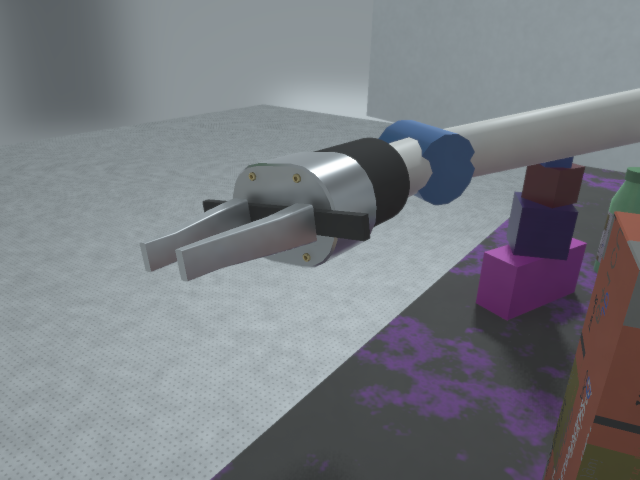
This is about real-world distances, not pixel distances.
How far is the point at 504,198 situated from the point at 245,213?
3.11 meters

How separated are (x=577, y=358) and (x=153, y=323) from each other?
5.463 feet

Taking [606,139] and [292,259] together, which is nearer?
[292,259]

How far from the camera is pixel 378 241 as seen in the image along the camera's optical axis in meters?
2.49

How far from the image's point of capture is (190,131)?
4.76 metres

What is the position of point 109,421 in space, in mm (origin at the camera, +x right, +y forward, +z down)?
(-553, 1341, 476)

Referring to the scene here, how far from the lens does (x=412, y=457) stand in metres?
0.37

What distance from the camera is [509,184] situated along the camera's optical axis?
3.44 m

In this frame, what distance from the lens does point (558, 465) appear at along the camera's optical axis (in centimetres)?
29.1

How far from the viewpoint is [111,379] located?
1495mm

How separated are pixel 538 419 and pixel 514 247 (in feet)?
0.64

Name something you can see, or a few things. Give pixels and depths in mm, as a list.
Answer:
- block (526, 280): 542 mm

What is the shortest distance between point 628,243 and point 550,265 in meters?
0.36

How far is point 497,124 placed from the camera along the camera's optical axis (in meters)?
0.40

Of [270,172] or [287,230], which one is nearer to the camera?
[287,230]

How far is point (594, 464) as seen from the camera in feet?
0.78

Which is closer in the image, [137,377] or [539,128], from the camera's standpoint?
[539,128]

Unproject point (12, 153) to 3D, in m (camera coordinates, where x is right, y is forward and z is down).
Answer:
(-2.321, 3.855, -0.653)
